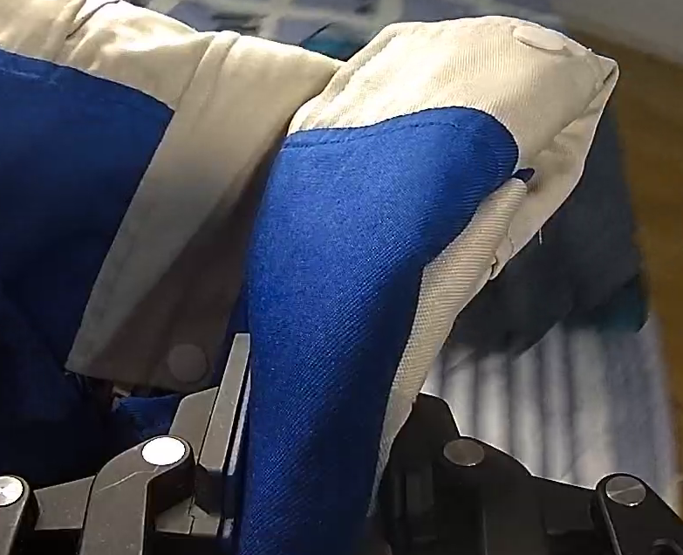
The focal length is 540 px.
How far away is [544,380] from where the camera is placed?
0.310 meters

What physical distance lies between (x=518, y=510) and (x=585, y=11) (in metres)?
1.762

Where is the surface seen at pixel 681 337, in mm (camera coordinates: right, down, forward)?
(534, 112, 720)

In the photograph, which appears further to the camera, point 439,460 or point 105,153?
point 105,153

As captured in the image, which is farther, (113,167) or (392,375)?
(113,167)

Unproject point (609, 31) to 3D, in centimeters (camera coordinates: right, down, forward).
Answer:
(89.2, -76.3, 145.5)

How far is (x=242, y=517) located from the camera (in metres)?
0.075

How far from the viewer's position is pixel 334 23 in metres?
0.561

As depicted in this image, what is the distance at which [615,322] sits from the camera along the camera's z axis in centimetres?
33.4

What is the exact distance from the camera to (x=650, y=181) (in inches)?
37.85

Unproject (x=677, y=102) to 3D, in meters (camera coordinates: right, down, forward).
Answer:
(0.956, -0.451, 1.233)

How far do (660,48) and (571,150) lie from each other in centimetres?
186.9

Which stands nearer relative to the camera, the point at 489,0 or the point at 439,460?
the point at 439,460

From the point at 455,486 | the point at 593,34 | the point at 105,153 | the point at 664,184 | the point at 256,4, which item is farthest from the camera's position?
the point at 593,34

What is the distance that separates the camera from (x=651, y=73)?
132.5cm

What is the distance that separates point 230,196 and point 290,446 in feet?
0.265

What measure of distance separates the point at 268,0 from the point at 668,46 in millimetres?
1563

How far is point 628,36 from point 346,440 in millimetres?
1857

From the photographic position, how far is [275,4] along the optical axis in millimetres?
575

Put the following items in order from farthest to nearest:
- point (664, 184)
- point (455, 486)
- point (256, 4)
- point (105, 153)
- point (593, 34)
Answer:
point (593, 34) → point (664, 184) → point (256, 4) → point (105, 153) → point (455, 486)

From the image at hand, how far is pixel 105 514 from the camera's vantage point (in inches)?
2.54

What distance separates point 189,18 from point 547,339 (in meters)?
0.492

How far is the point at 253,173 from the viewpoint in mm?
139
